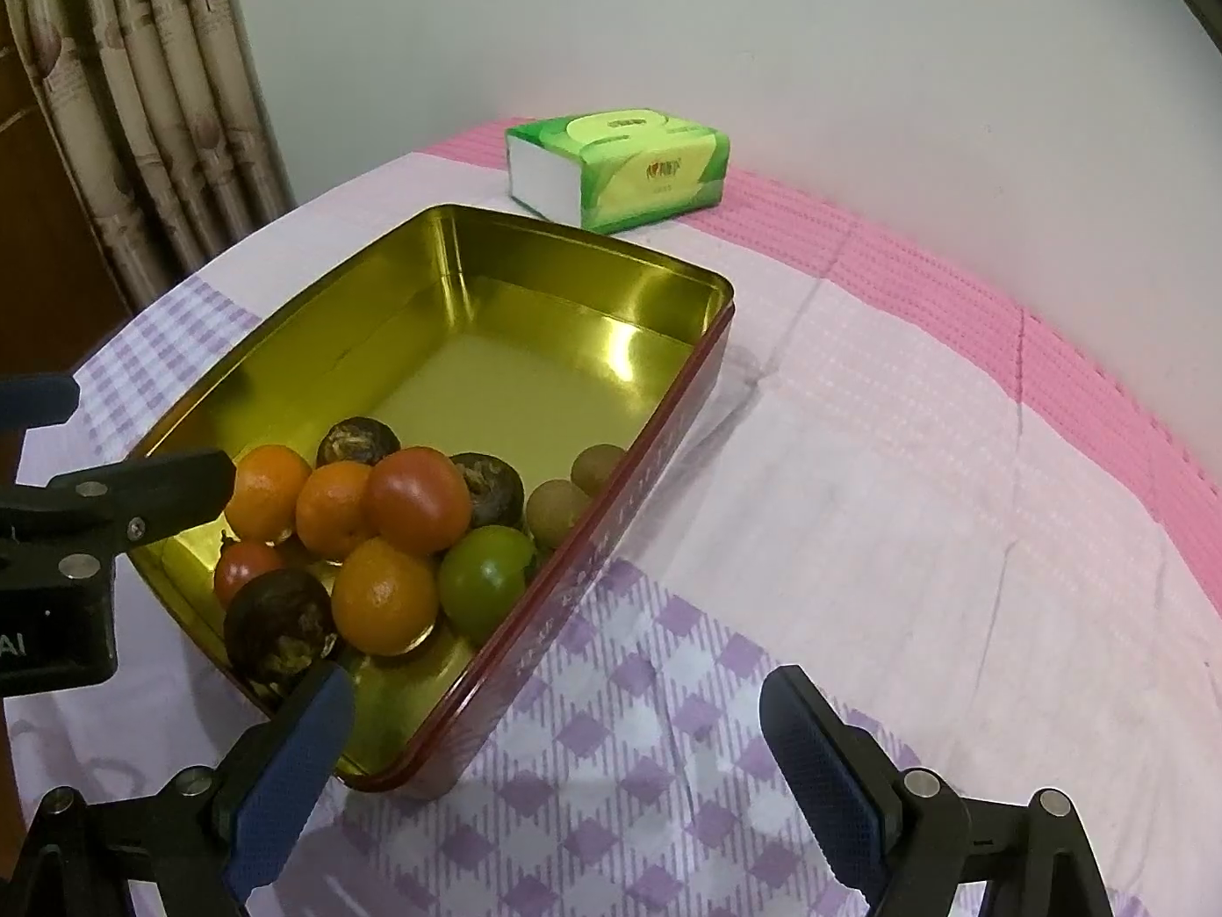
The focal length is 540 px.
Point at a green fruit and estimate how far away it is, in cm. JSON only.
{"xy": [485, 582], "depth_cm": 15.8}
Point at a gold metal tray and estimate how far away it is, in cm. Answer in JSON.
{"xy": [466, 275], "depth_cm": 29.3}
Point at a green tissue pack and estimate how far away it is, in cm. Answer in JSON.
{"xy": [620, 167], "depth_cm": 28.4}
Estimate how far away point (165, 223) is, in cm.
72.4
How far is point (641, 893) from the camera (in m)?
0.13
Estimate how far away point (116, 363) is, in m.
0.29
